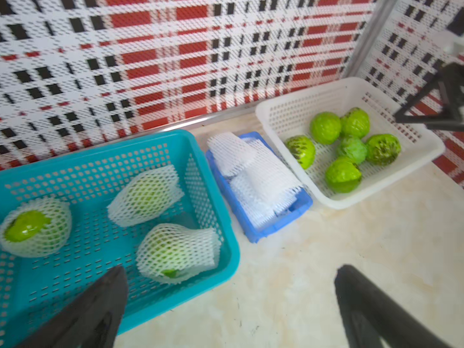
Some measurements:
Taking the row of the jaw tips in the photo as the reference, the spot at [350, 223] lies above it.
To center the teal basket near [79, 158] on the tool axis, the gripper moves 25 cm left and 8 cm down.
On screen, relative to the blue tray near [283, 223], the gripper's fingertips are lower.
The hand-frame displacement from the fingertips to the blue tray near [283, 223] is 9 cm right, 18 cm down and 22 cm forward.
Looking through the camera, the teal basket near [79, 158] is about 36 cm away.
